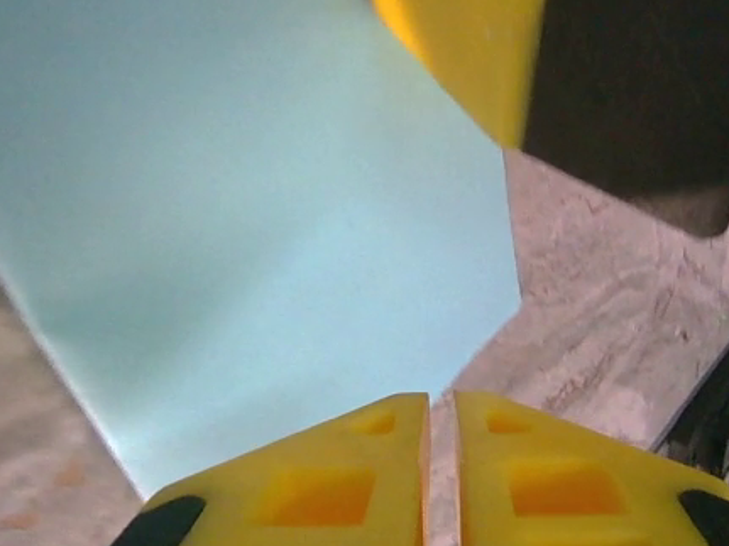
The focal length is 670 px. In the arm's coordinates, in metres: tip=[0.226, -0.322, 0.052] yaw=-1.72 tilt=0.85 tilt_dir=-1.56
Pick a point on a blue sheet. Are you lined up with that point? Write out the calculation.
Blue sheet: at (241, 218)
Spot straight below the gripper: (275, 328)
Offset right in the picture ~ -0.004 m
Offset up in the picture ~ 0.023 m
Picture right, in the arm's axes = (cos(yaw), sin(yaw)) = (cos(-1.72), sin(-1.72)) = (-0.149, -0.989)
Picture up, in the arm's axes = (-sin(yaw), cos(yaw)) = (0.989, -0.149)
Move = offset right * picture right + offset up * picture up = -0.004 * (-0.149, -0.989) + 0.023 * (0.989, -0.149) = (0.023, 0.001) m
Goal = tip + move = (0.226, -0.322) + (0.023, 0.001) = (0.249, -0.321) m
Distance to move = sqrt(0.023**2 + 0.001**2) = 0.023 m
Lined up (within 0.02 m)? 0.023 >= 0.02, so no
